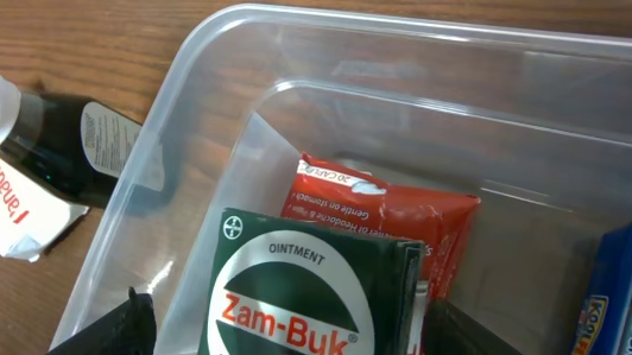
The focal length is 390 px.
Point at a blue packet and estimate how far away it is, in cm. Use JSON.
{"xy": [631, 318], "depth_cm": 10.9}
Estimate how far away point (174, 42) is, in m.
0.249
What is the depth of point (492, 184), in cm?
15.5
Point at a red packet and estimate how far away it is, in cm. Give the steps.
Location: (389, 216)
Edge pixels: (290, 191), (462, 249)
Apparent span = √((462 − 290)² + (249 − 191)²) = 182 px
Real span ≈ 6.4 cm
Distance = focal length × real span ÷ apparent span = 390 × 6.4 ÷ 182 = 13.7 cm
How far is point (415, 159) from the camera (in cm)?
15.8
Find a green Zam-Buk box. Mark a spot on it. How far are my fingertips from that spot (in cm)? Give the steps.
Where the fingertips would meet: at (287, 327), depth ≈ 9.5 cm
Green Zam-Buk box: at (298, 312), depth ≈ 10.3 cm
Forward = object depth − fingertip depth = 10.3 − 9.5 = 0.8 cm
Right of the fingertips ≈ 0.3 cm
Down from the fingertips ≈ -0.1 cm
Total distance = √(forward² + right² + down²) = √(0.8² + 0.3² + (-0.1)²) = 0.9 cm
